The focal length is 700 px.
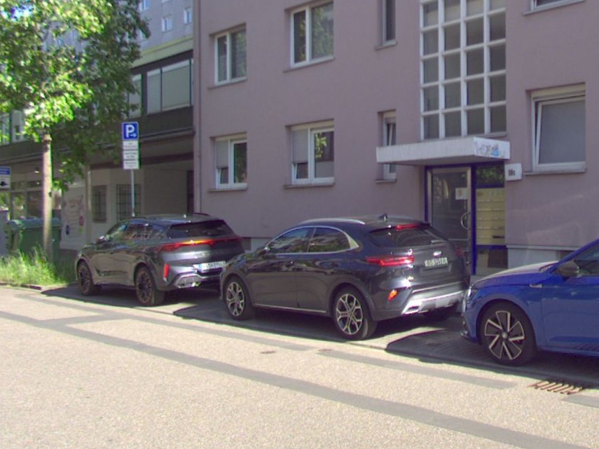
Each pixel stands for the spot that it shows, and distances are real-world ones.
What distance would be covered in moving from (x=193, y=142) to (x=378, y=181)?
7840mm

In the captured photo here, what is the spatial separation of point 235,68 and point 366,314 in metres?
11.9

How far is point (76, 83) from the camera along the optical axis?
66.7 feet

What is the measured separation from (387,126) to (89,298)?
23.0 ft

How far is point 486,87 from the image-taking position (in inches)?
488

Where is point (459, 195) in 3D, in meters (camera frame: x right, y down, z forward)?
(3.07, -0.55, 13.13)

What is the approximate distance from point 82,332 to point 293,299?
9.84ft

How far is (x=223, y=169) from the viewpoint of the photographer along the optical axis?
19.5 m

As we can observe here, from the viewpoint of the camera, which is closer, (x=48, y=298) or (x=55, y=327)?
(x=55, y=327)

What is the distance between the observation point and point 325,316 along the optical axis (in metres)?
9.26

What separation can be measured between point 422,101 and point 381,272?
6.31m

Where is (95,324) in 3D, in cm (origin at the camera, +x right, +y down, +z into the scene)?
(-301, 146, 1128)

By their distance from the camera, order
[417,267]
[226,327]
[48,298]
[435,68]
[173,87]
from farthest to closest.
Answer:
[173,87], [48,298], [435,68], [226,327], [417,267]

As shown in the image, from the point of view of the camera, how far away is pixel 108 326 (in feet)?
35.6

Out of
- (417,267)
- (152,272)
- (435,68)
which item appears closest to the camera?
(417,267)

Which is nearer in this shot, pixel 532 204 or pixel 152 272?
pixel 532 204

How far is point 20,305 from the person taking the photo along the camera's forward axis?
14.4 metres

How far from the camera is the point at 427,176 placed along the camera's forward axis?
13.7 m

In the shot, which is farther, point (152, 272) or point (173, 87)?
point (173, 87)

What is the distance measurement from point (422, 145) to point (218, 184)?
347 inches

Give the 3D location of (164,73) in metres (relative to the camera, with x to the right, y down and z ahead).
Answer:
(-4.68, -5.24, 25.92)

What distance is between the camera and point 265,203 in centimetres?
1767

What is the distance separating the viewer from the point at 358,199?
15.0 m
